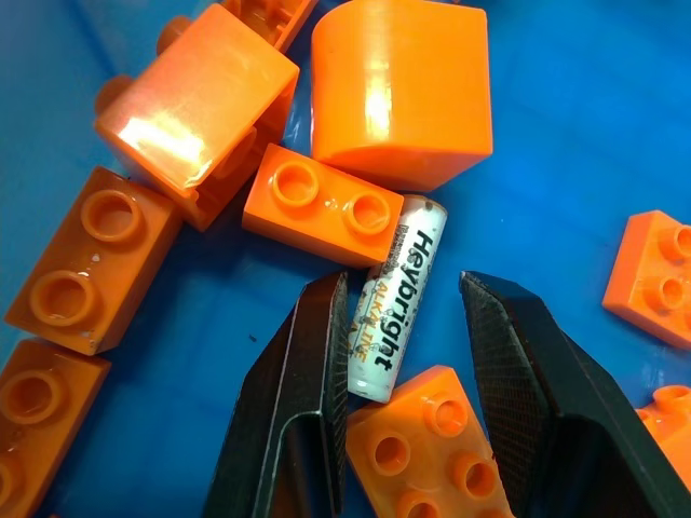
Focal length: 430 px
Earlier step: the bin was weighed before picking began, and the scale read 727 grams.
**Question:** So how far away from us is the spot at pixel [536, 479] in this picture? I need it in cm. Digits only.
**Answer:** 6.3

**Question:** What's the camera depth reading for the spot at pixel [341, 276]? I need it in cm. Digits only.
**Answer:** 9.7

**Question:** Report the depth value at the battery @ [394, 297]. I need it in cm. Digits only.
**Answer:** 10.1

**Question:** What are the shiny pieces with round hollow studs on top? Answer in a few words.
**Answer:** Orange toy building blocks

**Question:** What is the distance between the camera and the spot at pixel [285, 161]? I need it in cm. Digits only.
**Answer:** 8.9

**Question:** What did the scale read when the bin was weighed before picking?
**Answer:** The scale read 727 grams.

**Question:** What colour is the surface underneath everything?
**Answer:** The surface is blue.

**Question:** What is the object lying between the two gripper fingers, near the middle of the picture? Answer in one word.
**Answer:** Battery

